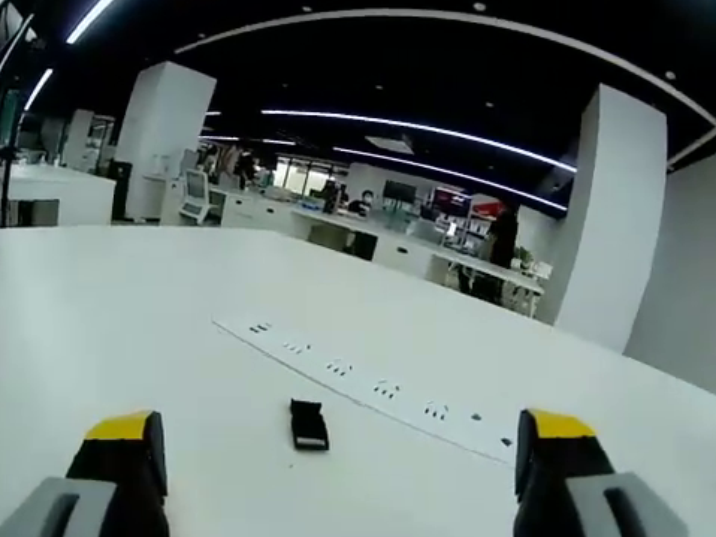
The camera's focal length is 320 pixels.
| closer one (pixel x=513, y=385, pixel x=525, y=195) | Pixel x=513, y=385 |
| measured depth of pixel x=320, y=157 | 5011 millimetres |
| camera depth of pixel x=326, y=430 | 160 millimetres |
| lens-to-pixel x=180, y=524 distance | 77 millimetres |
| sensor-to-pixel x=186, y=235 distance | 561 millimetres |
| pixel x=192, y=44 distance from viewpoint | 2857 millimetres |
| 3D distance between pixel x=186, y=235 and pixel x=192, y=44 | 4061 millimetres |
